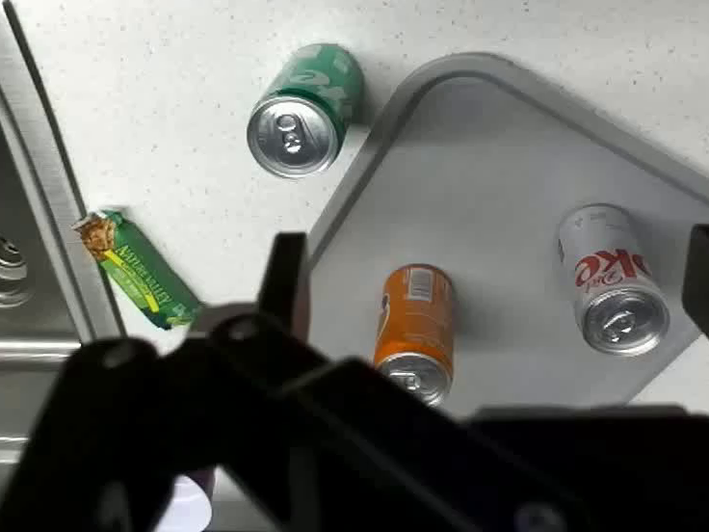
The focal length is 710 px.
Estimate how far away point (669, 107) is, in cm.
48.6
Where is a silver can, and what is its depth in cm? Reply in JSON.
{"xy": [608, 271], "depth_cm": 46.3}
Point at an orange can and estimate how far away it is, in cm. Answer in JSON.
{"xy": [418, 311], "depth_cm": 52.7}
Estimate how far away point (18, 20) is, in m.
0.508
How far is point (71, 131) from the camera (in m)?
0.546
